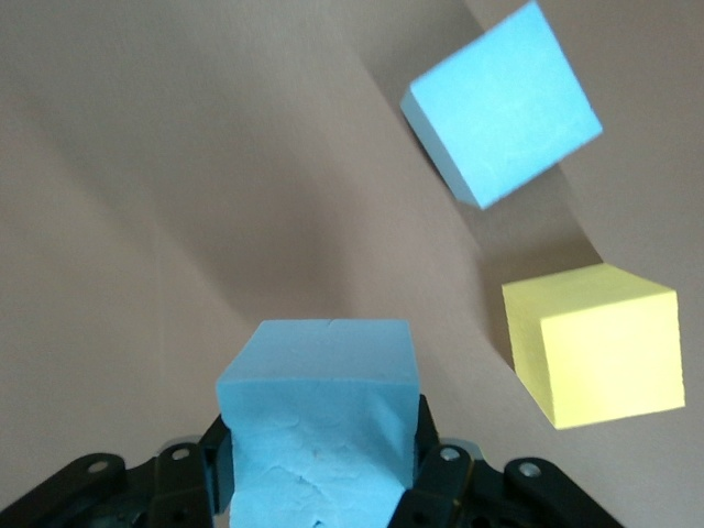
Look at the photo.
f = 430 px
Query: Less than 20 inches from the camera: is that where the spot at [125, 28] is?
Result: yes
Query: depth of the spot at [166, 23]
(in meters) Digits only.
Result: 0.229
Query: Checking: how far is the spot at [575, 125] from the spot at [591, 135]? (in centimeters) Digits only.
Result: 0.8
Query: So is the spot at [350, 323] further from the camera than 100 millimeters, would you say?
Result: yes
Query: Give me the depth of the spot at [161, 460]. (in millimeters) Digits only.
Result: 112
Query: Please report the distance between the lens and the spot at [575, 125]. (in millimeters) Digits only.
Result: 179
